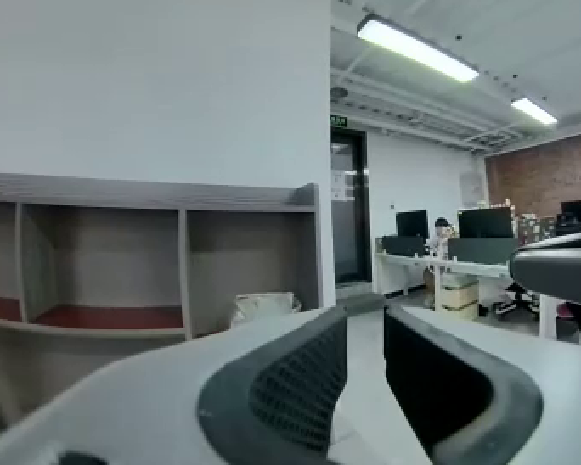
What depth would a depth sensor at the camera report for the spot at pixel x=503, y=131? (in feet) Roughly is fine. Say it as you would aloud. Eleven feet.
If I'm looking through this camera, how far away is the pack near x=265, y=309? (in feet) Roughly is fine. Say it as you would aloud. Two feet.
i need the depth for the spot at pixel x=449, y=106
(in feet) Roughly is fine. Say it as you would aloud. Nine feet.
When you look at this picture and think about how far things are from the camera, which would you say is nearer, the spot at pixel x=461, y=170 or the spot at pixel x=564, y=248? The spot at pixel x=564, y=248.
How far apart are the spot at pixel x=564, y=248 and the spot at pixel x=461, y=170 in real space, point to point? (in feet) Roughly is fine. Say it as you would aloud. Seventeen feet.
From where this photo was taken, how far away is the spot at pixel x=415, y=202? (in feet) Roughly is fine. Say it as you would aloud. Twelve feet.
